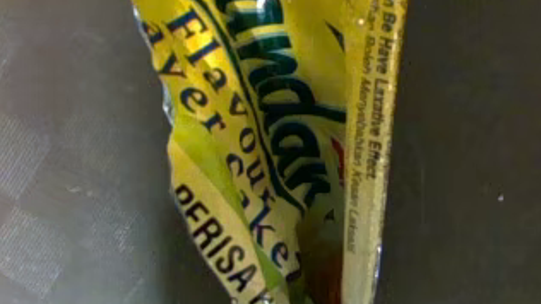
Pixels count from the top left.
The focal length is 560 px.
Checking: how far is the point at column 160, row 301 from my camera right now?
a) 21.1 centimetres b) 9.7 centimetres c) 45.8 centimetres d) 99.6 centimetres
b
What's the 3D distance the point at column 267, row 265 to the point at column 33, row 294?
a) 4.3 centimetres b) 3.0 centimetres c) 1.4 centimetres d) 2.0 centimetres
a
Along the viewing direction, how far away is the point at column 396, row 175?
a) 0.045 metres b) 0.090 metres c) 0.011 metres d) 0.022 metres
b
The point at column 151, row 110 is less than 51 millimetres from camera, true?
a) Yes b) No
b
